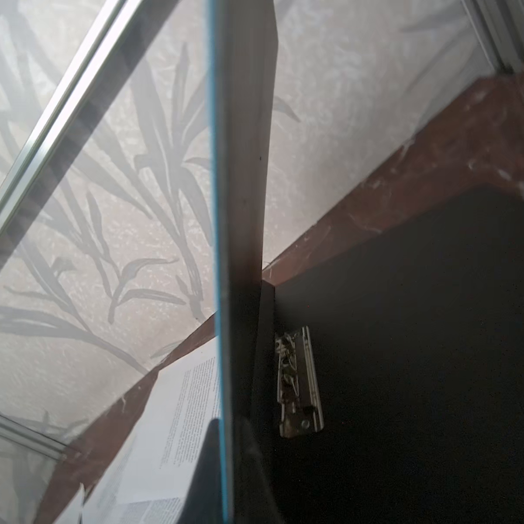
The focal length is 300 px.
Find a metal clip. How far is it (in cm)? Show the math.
Position in the image: (298, 395)
Endpoints: (287, 332), (302, 434)
Apparent span = √((302 − 287)² + (434 − 332)²) = 103 px
Real span ≈ 11.3 cm
Distance = focal length × real span / apparent span = 300 × 11.3 / 103 = 32.9 cm
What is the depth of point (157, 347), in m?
0.663
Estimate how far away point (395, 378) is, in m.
0.246
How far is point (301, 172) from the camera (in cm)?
48.2
